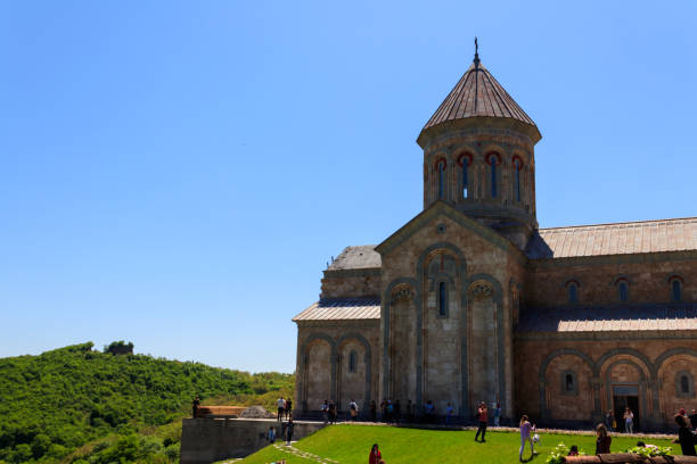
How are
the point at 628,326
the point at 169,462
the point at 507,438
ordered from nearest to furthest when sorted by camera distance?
the point at 507,438
the point at 628,326
the point at 169,462

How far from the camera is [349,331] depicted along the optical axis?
33031 mm

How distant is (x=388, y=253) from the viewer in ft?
99.6

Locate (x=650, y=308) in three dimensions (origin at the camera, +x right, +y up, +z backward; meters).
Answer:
(13.66, -3.47, -27.83)

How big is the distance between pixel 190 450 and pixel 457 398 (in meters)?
13.1

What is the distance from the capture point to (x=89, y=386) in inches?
2557

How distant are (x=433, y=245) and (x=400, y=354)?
5429 mm

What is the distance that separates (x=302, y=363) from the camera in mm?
33875

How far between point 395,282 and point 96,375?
1976 inches

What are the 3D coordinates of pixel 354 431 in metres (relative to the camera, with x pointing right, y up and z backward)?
(0.25, -8.08, -24.91)

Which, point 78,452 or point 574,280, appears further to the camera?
point 78,452

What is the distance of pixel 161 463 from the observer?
4219cm

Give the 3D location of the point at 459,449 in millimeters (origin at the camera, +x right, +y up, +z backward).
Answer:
(3703, -7272, -20547)

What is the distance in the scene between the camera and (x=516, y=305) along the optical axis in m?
29.1

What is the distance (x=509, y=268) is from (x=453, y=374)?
5422 mm

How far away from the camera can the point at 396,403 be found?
27.6 metres

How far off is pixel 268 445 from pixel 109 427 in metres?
36.8

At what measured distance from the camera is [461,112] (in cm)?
3381

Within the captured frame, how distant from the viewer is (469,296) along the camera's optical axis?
28094 millimetres

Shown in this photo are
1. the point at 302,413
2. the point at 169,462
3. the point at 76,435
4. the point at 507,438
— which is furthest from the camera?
the point at 76,435

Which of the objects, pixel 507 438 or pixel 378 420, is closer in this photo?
pixel 507 438

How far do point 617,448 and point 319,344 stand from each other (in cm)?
1790

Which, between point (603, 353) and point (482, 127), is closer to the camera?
point (603, 353)
